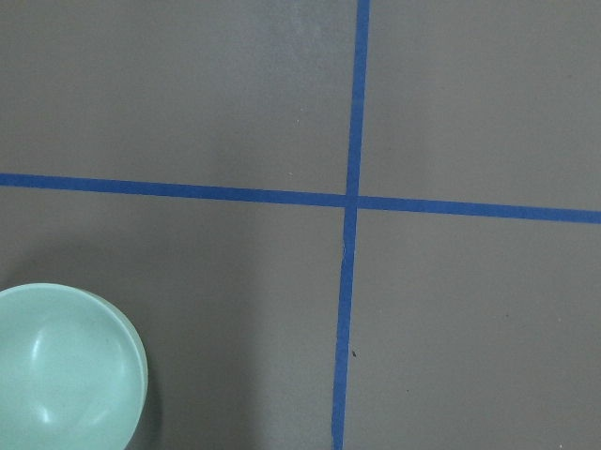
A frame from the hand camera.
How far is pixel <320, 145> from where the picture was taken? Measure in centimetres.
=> about 35.1 centimetres
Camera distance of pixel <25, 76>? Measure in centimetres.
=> about 34.9 centimetres
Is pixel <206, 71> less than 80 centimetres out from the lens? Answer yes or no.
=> yes
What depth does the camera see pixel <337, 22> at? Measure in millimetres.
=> about 355 millimetres
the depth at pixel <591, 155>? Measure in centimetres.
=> about 35.4 centimetres
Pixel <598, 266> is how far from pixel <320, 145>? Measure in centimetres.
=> about 24.6 centimetres
